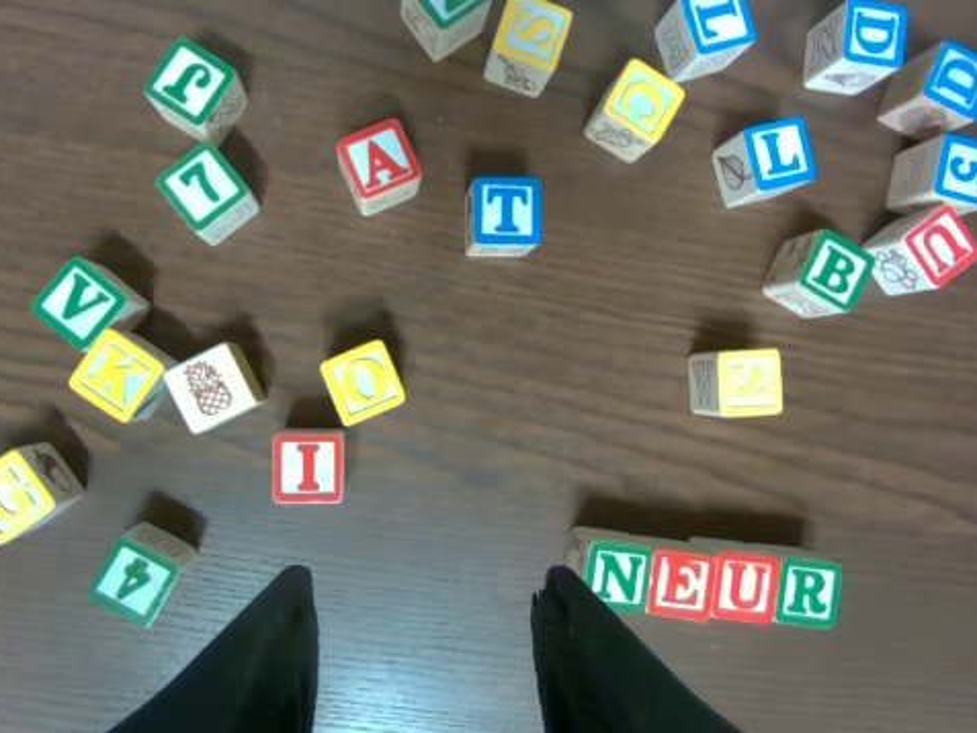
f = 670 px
Toward the yellow block seen at (363, 381): must the blank yellow cube seen at (21, 490) shift left or right in the frame?
right

Is the yellow block seen at (363, 381) too wide for the jaws at an opening of 1 cm? Answer yes or no.
yes

As the image shows it, is the yellow-faced cube seen at (736, 379) left or right of the yellow block seen at (363, 381)?
right

To bring the yellow-faced cube seen at (736, 379) over to the blank yellow cube seen at (21, 490), does the robot need to move it down or up in the image?
down

